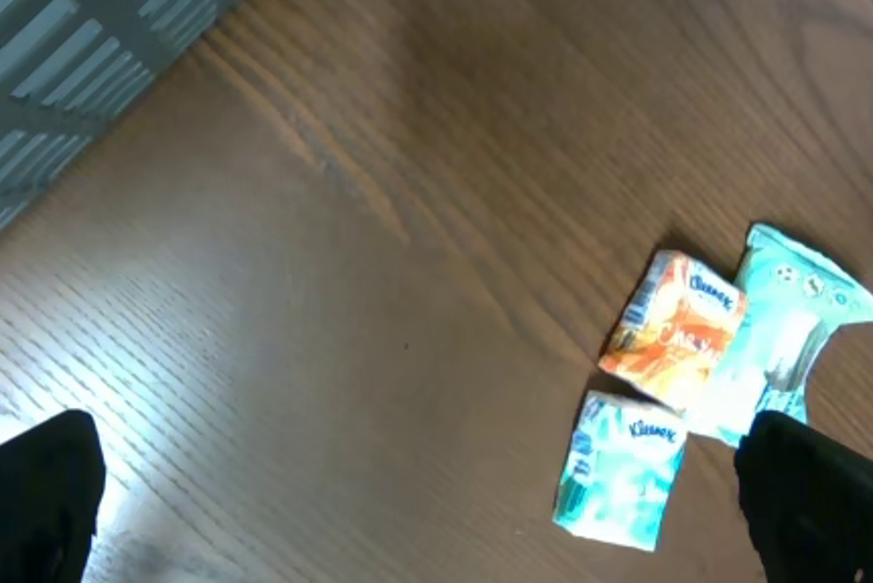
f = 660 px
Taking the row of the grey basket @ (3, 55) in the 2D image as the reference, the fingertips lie below it.
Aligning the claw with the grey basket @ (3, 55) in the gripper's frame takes 3.4 in left and 1.6 in up.
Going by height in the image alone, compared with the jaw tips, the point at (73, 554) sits lower.
